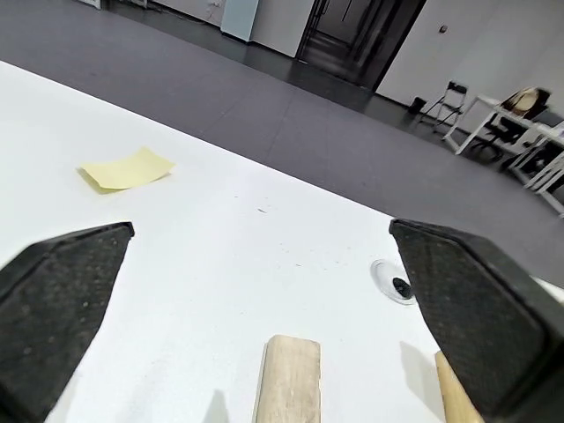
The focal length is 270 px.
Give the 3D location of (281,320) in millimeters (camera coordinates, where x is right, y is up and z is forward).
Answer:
(3, -87, 232)

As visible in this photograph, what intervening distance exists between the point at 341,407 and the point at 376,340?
0.08 meters

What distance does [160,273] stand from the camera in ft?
0.73

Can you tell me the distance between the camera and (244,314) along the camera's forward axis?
8.78 inches

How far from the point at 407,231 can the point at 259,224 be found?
240 millimetres

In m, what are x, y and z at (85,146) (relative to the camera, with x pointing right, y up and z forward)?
(-0.219, 0.084, 0.306)

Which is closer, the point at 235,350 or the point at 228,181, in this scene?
the point at 235,350

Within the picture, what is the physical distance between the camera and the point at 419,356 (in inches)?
10.16

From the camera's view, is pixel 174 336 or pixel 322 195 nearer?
pixel 174 336

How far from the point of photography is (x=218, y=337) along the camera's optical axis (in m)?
0.20

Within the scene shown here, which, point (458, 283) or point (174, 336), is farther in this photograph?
point (174, 336)

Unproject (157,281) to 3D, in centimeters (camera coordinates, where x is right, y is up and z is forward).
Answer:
(-9.8, -5.0, 21.7)

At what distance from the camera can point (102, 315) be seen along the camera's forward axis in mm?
81

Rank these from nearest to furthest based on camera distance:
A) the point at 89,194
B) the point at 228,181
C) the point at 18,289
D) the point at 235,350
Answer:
the point at 18,289, the point at 235,350, the point at 89,194, the point at 228,181

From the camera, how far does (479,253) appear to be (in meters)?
0.06

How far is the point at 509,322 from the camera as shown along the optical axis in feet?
0.17

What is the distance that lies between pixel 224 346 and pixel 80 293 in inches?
5.81

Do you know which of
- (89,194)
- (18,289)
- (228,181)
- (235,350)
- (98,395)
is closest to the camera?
(18,289)

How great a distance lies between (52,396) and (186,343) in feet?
0.45

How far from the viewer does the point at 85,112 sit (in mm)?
358

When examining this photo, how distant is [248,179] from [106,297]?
30.6cm

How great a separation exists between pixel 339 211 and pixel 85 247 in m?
0.37

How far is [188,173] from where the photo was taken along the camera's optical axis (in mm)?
339
